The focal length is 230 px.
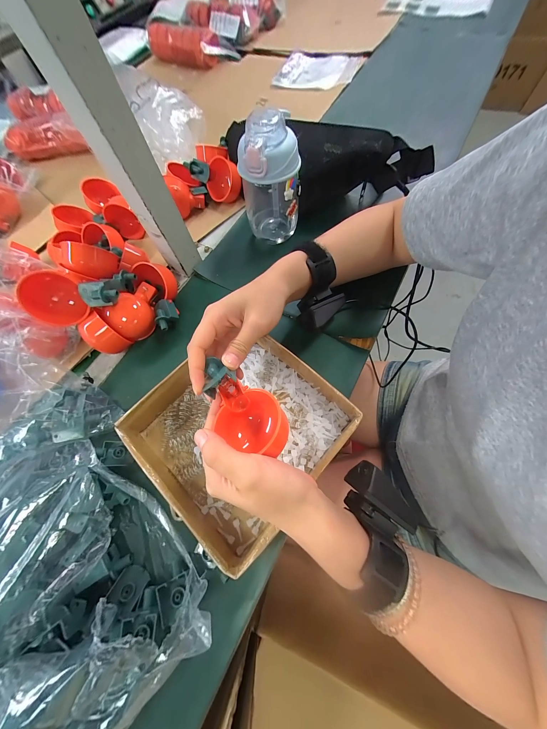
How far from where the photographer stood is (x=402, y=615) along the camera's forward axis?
0.539 ft

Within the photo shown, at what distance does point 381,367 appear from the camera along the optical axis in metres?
0.505

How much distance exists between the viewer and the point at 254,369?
0.291 meters

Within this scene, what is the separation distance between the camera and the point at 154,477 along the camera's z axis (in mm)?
227

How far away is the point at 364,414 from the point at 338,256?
301 millimetres

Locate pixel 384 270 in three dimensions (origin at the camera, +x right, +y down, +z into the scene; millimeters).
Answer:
(164, -138, 340)

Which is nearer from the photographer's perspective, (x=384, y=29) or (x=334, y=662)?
(x=334, y=662)

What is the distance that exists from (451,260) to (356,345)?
0.133 metres

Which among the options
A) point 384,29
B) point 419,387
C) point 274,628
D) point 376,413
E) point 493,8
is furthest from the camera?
point 384,29

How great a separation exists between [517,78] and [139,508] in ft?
9.546

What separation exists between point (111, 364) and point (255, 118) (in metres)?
0.358

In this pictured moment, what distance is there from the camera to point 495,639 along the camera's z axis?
0.167 m

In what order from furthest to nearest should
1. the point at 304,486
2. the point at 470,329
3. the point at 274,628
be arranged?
1. the point at 274,628
2. the point at 470,329
3. the point at 304,486

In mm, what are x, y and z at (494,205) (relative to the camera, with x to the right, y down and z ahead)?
(180, -129, 188)

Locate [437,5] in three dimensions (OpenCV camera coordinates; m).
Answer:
(0.489, -1.071, 0.690)

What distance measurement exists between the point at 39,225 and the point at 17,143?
279mm

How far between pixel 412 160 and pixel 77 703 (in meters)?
0.648

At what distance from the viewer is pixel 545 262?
168mm

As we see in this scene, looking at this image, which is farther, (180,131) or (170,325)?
(180,131)

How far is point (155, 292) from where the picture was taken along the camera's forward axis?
336mm

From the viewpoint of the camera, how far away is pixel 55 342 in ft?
1.034

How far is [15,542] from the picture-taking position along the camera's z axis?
0.198 meters

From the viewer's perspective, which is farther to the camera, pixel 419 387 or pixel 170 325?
pixel 419 387
